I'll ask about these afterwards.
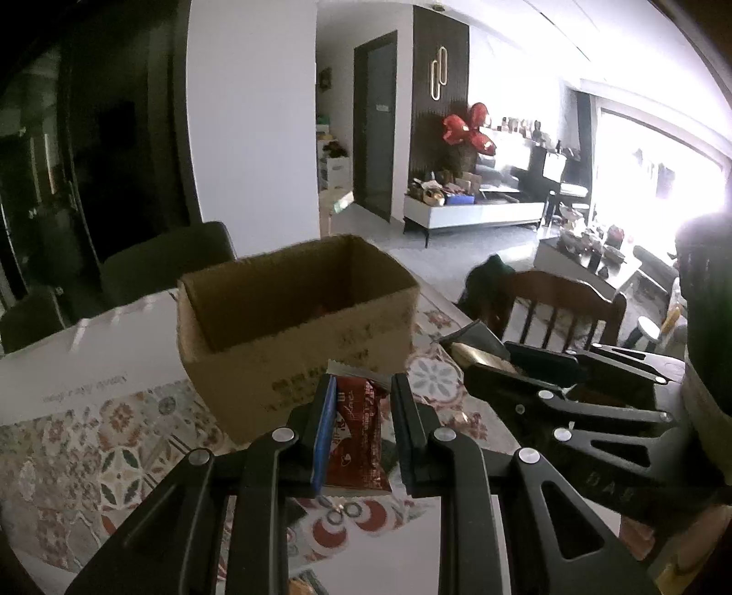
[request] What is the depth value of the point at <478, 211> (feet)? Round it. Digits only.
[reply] 8
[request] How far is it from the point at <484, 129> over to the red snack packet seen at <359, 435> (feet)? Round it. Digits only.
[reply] 10
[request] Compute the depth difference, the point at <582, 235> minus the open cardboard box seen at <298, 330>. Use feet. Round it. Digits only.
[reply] 4
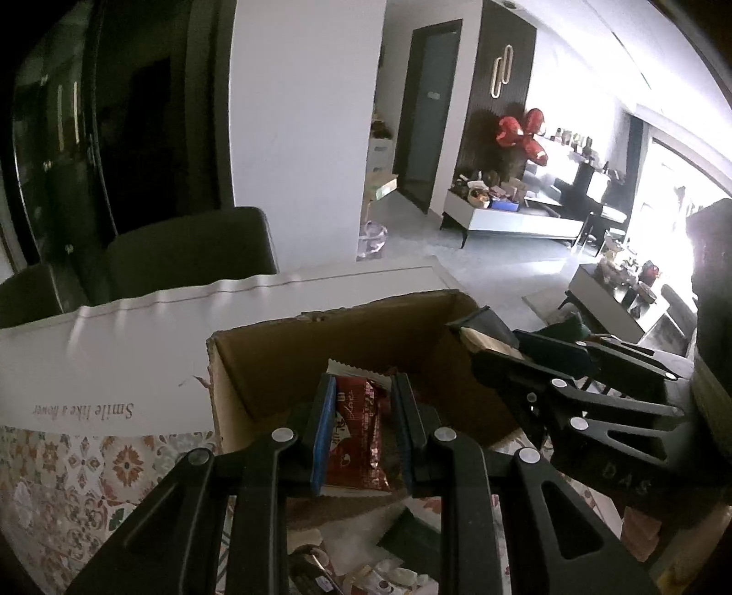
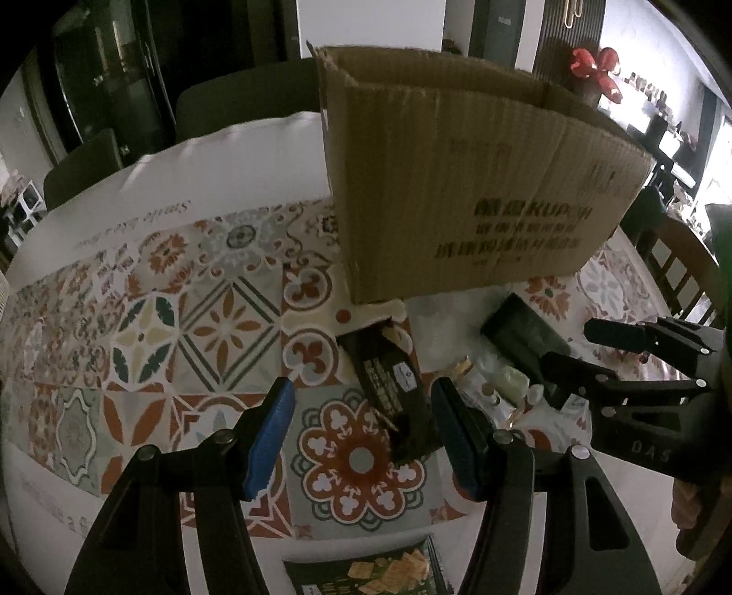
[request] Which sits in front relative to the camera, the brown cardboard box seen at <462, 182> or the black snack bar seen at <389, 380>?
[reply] brown cardboard box
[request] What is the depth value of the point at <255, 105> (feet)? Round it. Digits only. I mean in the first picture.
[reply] 3
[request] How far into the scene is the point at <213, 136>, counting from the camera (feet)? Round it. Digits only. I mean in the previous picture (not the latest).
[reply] 3
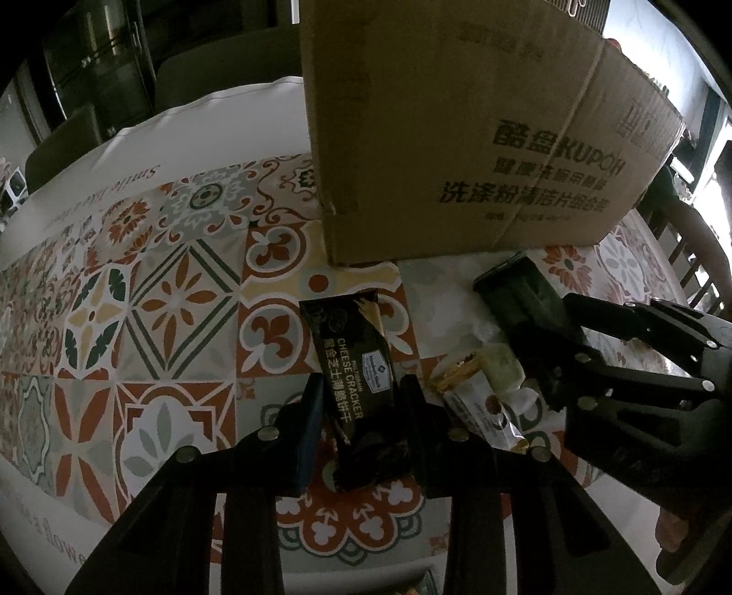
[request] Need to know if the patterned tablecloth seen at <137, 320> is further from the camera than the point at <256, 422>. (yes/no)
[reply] Yes.
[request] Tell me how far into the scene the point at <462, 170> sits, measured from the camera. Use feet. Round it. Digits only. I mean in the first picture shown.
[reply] 8
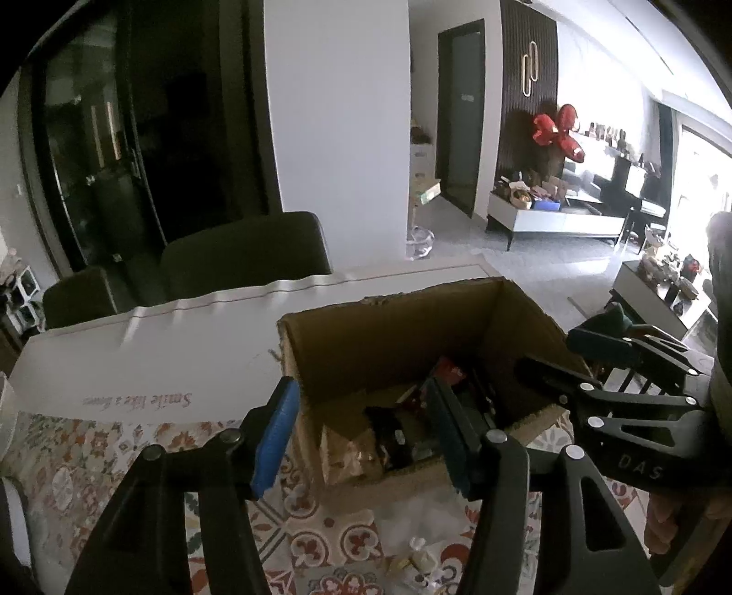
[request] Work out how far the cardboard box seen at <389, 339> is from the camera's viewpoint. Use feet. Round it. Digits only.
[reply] 1
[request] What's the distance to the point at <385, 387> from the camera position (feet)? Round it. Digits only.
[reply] 1
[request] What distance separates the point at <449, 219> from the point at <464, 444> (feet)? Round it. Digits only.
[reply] 9
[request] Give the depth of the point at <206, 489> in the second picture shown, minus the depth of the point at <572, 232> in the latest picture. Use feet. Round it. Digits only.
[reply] -7
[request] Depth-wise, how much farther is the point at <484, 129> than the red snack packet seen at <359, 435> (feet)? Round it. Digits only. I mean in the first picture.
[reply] 7
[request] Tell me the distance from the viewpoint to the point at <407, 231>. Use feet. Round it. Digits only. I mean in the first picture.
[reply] 9
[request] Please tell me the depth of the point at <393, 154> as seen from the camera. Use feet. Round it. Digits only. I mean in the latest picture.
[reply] 4
